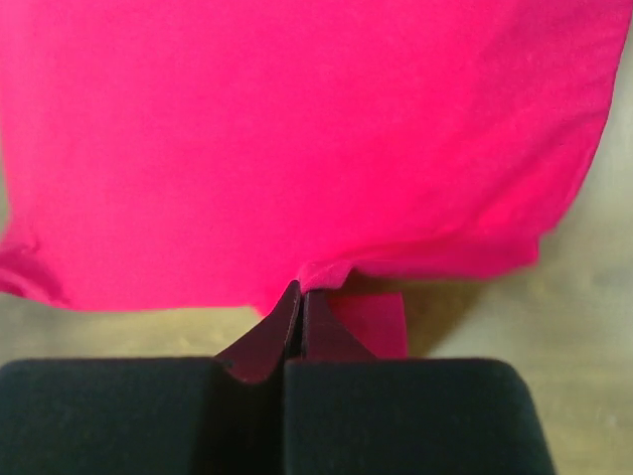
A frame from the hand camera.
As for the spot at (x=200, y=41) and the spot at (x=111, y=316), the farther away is the spot at (x=111, y=316).
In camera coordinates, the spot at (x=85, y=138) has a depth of 34.1 centimeters.
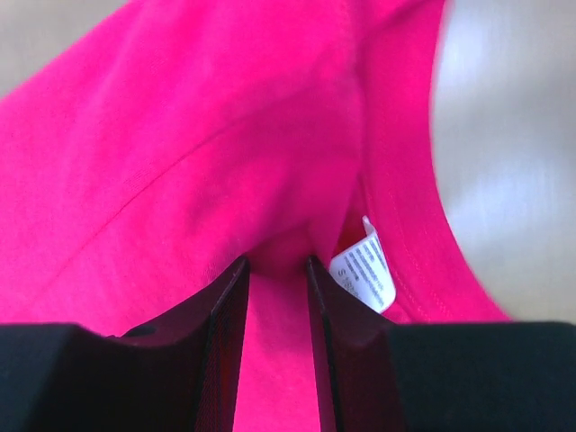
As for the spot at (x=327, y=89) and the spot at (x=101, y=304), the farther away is the spot at (x=101, y=304).
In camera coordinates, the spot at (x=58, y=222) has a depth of 15.7 centimeters.
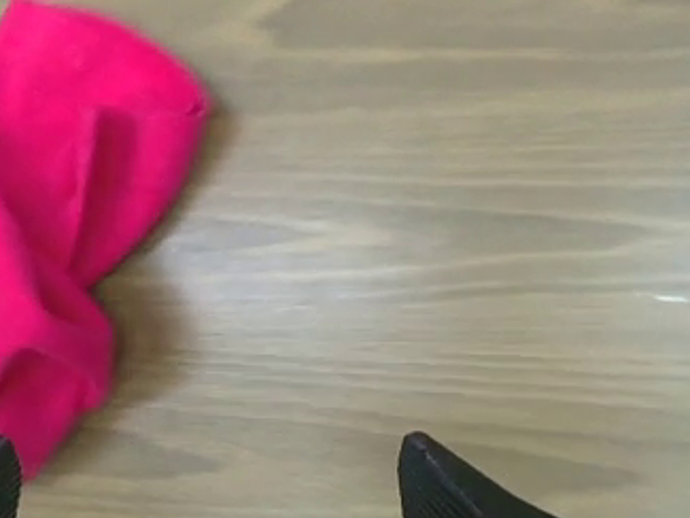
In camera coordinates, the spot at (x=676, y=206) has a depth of 25.8 centimeters.
